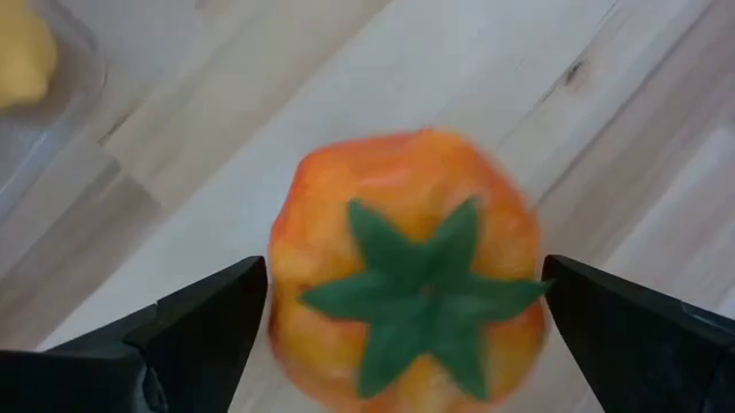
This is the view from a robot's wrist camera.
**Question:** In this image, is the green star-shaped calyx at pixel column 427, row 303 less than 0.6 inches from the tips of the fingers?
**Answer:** Nope.

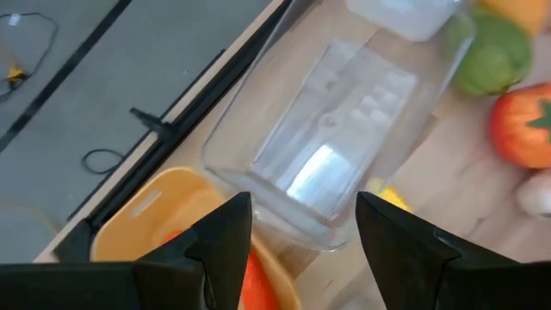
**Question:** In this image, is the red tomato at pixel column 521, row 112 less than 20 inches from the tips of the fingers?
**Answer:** Yep.

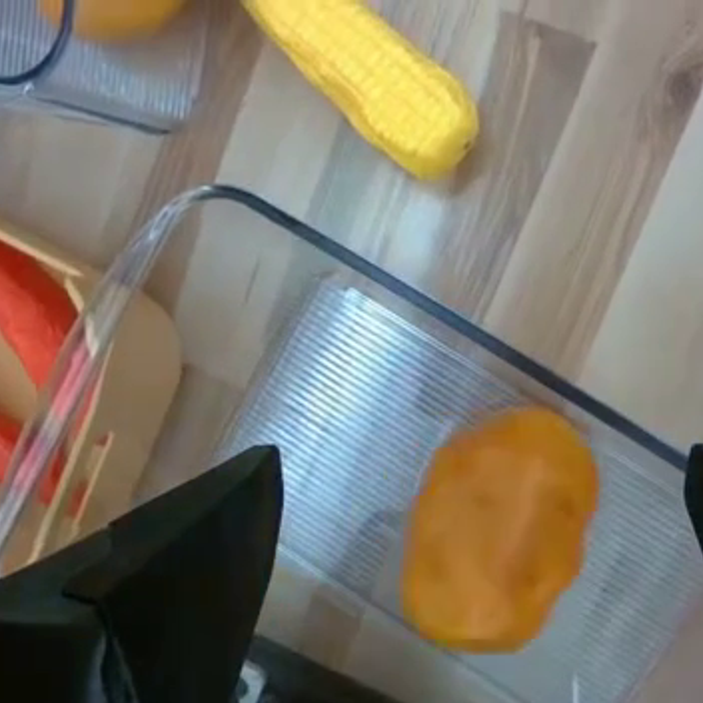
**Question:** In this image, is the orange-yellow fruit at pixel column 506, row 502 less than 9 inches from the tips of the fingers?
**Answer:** Yep.

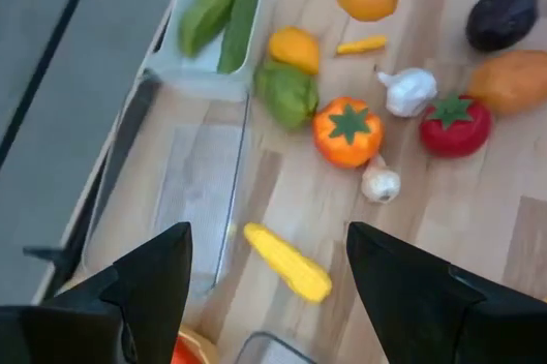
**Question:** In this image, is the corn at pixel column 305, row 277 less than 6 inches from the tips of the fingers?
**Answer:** Nope.

